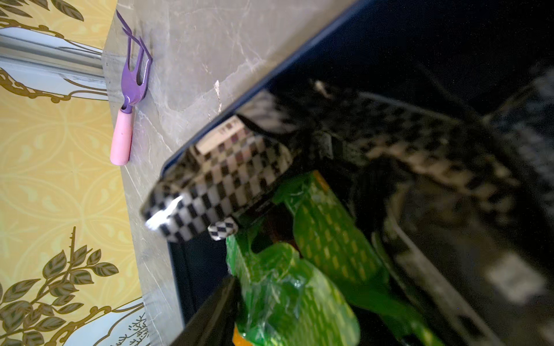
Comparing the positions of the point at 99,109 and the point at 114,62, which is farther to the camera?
the point at 99,109

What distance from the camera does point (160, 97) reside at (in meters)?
0.24

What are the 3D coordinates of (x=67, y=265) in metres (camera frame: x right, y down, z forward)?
(-0.416, 0.164, 0.376)

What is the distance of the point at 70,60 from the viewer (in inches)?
15.92

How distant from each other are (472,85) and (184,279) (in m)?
0.16

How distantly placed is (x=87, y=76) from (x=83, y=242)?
337mm

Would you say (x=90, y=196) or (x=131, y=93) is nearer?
(x=131, y=93)

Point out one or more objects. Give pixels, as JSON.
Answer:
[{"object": "chequered black packet", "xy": [216, 179]}]

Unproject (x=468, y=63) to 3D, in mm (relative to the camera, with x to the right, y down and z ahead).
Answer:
(67, -37, 70)

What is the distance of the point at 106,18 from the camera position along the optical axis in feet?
1.14

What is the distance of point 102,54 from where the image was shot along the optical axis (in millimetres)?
402

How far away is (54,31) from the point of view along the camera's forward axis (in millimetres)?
360

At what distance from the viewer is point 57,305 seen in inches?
14.04

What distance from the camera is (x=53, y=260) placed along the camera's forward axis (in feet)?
1.20

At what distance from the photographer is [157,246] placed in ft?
0.98

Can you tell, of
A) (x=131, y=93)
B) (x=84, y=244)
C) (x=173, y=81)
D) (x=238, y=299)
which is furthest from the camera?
(x=84, y=244)

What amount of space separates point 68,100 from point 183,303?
1.805 ft

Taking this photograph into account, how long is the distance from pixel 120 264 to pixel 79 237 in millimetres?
92
